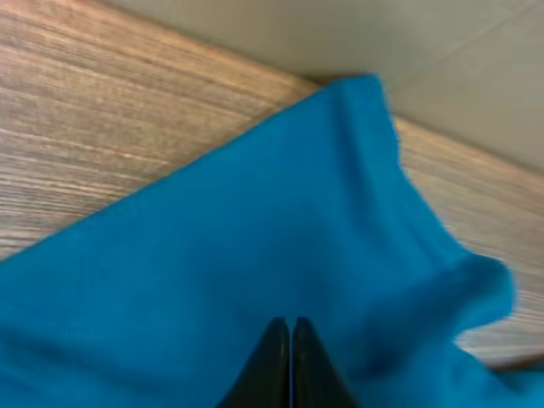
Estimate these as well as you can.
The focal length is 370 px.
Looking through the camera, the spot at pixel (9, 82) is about 5.4 inches away.
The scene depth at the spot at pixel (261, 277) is 6.4 inches.
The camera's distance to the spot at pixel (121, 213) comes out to 5.7 inches.
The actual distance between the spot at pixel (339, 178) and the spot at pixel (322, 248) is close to 1.6 inches.
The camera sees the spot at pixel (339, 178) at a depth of 7.7 inches.
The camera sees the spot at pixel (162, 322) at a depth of 5.5 inches.
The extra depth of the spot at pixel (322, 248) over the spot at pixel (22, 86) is 1.7 inches.
